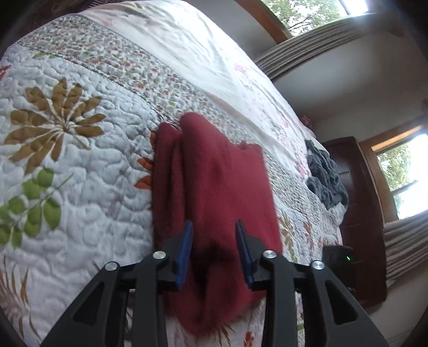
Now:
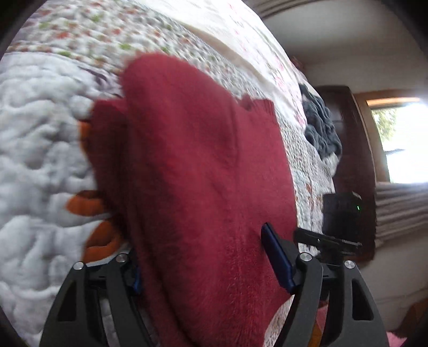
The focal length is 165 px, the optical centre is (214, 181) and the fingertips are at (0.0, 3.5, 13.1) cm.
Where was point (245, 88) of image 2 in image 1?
[245, 139]
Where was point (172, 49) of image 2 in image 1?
[196, 108]
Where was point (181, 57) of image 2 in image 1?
[201, 114]
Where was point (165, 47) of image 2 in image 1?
[192, 106]
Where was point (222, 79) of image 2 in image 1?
[227, 131]
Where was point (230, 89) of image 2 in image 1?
[233, 138]
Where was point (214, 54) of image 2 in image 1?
[223, 114]
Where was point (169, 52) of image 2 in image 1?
[193, 110]
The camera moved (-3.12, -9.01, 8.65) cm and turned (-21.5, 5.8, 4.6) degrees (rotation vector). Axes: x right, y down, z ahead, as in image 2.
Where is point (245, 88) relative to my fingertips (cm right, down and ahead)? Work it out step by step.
In image 1: (245, 139)
Lens distortion: too large to triangulate
Depth ≈ 26.5 cm
Right of the camera ≈ 5.8 cm
Down from the camera ≈ -17.2 cm
From the fingertips = (right, down, depth) − fingertips = (5.8, -17.2, 26.5) − (0.0, 3.5, 13.1) = (5.8, -20.7, 13.4) cm
Between the fingers? no
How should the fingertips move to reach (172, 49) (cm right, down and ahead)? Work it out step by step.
In image 1: (196, 108)
Lens distortion: too large to triangulate
Depth ≈ 14.1 cm
Right of the camera ≈ -4.8 cm
Down from the camera ≈ -15.4 cm
From the fingertips = (right, down, depth) − fingertips = (-4.8, -15.4, 14.1) − (0.0, 3.5, 13.1) = (-4.8, -18.9, 1.0) cm
Between the fingers? no
